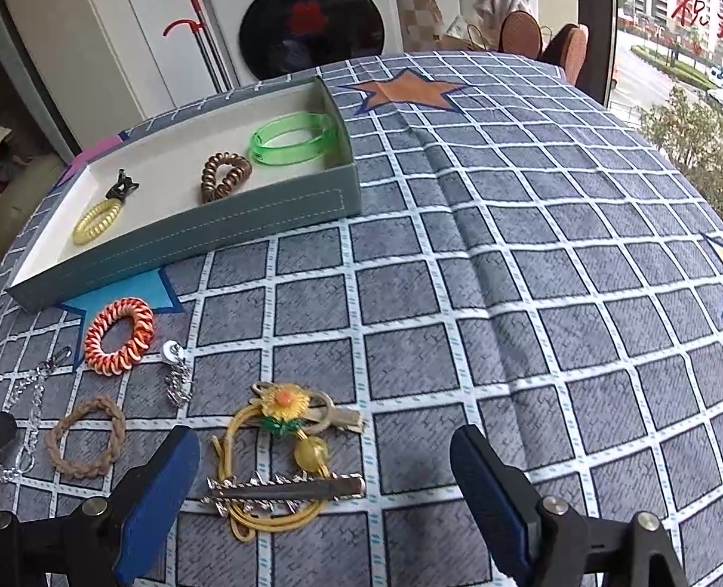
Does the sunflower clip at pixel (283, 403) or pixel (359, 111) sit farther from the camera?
pixel (359, 111)
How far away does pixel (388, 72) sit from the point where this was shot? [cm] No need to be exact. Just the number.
41
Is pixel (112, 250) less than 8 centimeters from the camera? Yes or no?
no
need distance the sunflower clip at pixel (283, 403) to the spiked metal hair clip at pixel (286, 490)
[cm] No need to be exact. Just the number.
3
